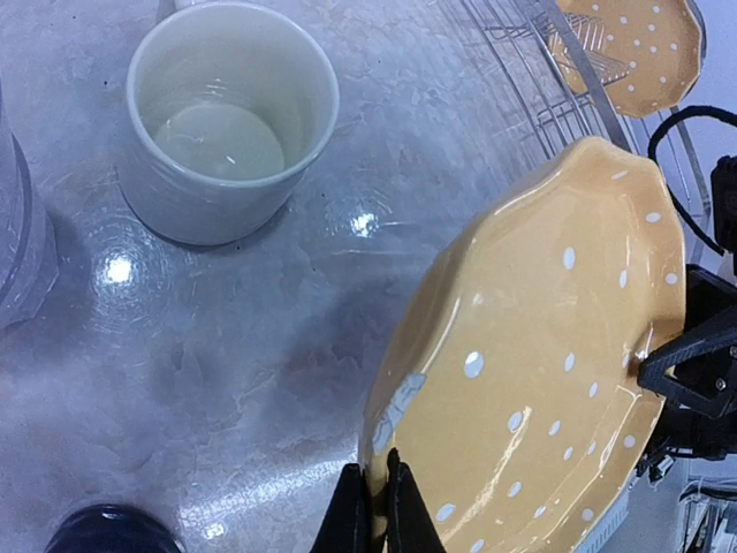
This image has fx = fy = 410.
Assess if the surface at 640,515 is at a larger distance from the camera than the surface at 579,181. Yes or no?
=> Yes
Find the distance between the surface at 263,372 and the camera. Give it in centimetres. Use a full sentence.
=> The distance from the camera to the surface at 263,372 is 21.7 centimetres.
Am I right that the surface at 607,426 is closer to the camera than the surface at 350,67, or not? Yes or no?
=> Yes
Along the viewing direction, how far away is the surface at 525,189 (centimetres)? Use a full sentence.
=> From where the picture was taken, the surface at 525,189 is about 9.7 centimetres away.
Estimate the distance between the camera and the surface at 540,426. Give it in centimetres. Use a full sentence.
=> Seen from the camera, the surface at 540,426 lies at a depth of 13.9 centimetres.
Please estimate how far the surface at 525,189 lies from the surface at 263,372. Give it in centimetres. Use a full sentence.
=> Taking depth into account, the surface at 525,189 and the surface at 263,372 are 17.3 centimetres apart.
